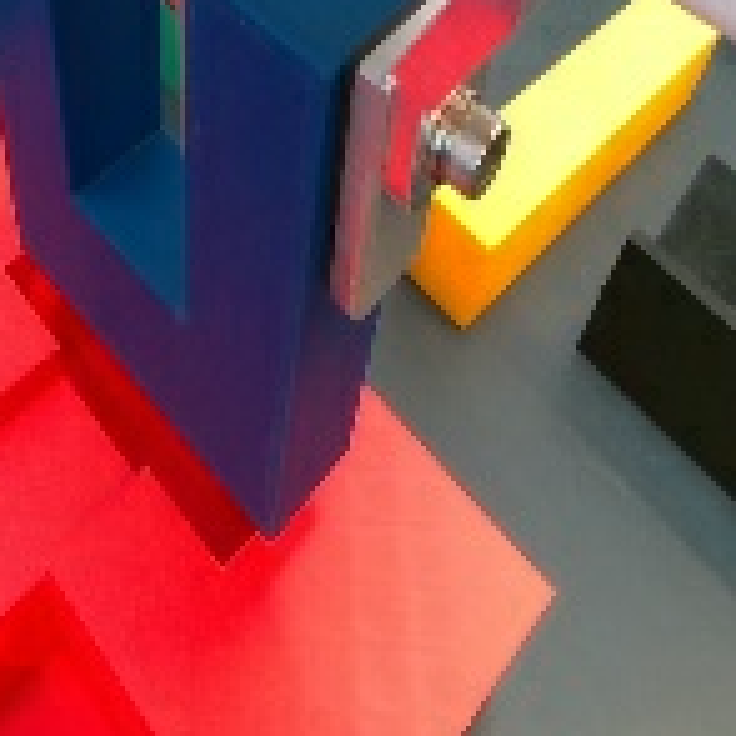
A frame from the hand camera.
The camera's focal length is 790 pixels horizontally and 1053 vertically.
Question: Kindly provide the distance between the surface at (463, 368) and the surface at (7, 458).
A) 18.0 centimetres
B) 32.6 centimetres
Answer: A) 18.0 centimetres

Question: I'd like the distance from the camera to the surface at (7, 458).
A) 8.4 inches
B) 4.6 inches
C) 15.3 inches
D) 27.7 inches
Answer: A) 8.4 inches

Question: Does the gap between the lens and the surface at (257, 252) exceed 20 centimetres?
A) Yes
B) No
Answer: B) No

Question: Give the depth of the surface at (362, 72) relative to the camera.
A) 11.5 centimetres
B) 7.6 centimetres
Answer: A) 11.5 centimetres

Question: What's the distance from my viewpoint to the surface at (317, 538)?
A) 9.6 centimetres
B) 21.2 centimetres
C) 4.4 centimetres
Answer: B) 21.2 centimetres

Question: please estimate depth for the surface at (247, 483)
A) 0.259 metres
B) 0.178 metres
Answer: B) 0.178 metres

